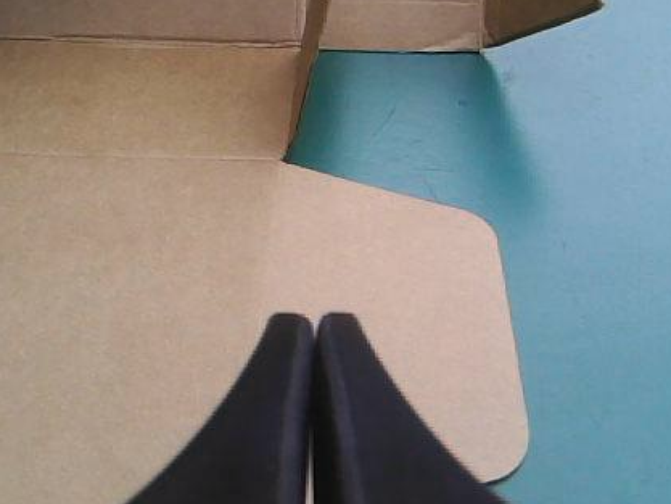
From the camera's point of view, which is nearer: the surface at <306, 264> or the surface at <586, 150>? The surface at <306, 264>
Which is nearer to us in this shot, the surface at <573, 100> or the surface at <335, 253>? The surface at <335, 253>
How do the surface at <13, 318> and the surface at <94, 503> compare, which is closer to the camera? The surface at <94, 503>
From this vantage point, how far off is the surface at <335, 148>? 39.2 centimetres
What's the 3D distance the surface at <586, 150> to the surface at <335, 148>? 12.2 centimetres
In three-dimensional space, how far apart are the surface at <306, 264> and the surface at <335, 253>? 1.4 centimetres
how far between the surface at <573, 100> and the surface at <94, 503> 29.9 centimetres
